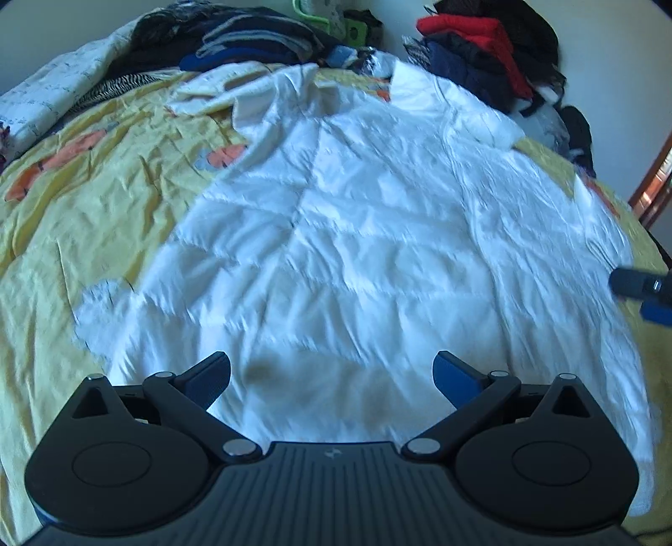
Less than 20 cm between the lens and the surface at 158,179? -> No
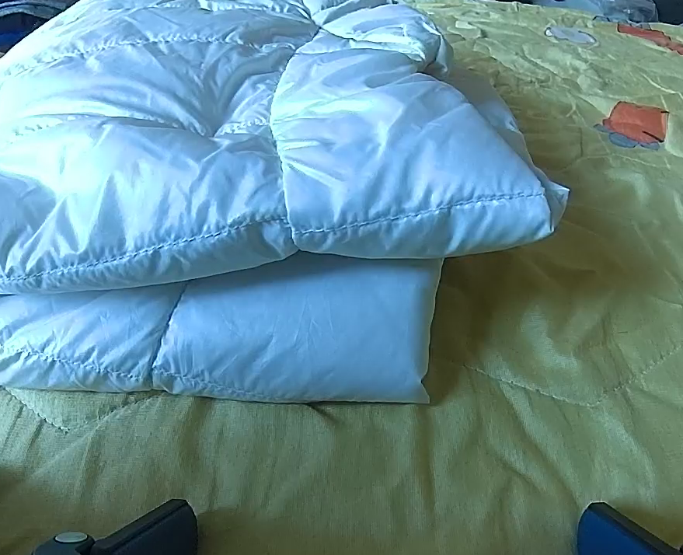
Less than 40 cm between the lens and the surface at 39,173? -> Yes
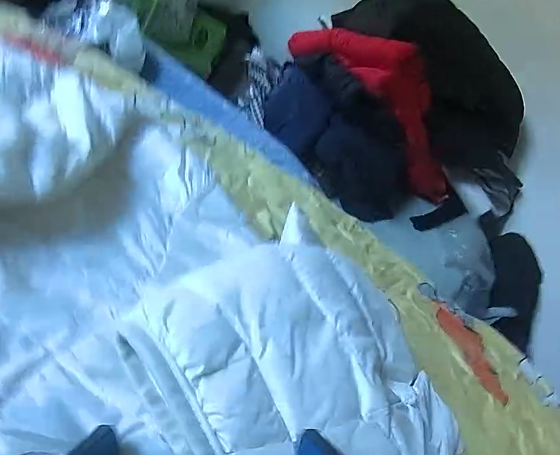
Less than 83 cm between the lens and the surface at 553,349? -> No
